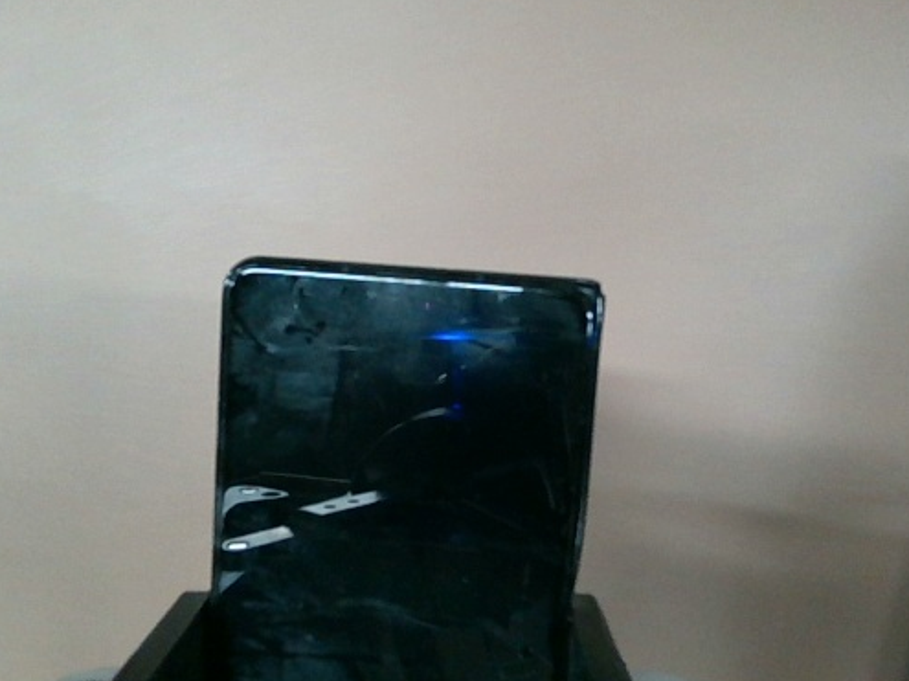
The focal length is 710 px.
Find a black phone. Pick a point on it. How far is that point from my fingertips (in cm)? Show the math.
Where the fingertips would meet: pixel (392, 623), depth ≈ 16.4 cm
Black phone: pixel (408, 408), depth ≈ 13.3 cm
Ahead = object depth - fingertip depth = 13.3 - 16.4 = -3.1 cm
Right of the fingertips ≈ 0.5 cm
Down from the fingertips ≈ -5.2 cm
Total distance = √(ahead² + right² + down²) = √((-3.1)² + 0.5² + (-5.2)²) = 6.1 cm
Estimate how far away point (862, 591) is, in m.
0.296
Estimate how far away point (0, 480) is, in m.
0.282
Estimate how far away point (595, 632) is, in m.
0.134
